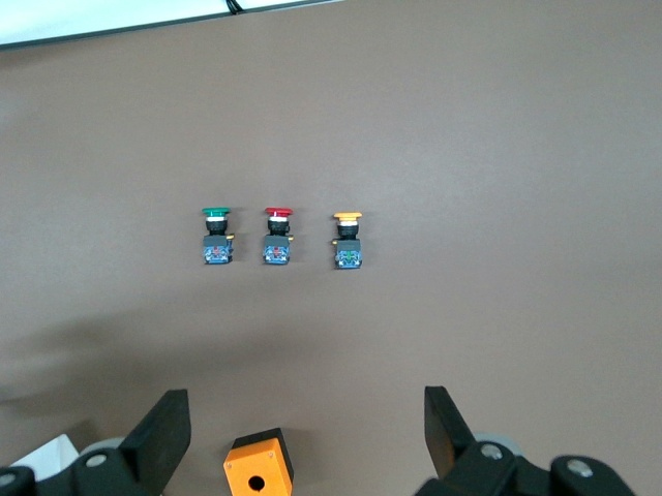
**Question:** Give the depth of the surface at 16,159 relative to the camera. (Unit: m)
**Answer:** About 0.57m.

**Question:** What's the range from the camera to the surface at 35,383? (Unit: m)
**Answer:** Around 0.59m.

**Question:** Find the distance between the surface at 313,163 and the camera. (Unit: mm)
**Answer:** Approximately 566mm.

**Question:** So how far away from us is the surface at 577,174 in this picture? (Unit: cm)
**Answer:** Roughly 56cm from the viewpoint.

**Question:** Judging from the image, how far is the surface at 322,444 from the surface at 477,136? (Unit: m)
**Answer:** It comes to 0.50m.

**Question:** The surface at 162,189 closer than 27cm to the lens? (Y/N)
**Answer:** N

